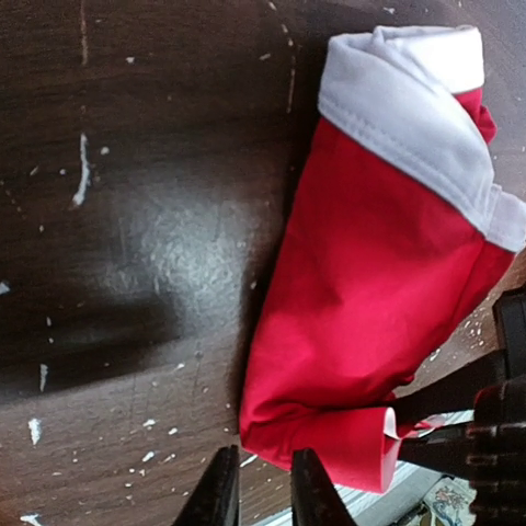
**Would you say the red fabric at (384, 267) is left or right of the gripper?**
I'm going with right.

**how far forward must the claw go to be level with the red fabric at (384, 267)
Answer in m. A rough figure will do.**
The red fabric at (384, 267) is 0.03 metres ahead.

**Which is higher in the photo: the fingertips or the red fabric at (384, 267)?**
In the photo, the red fabric at (384, 267) appears higher than the fingertips.

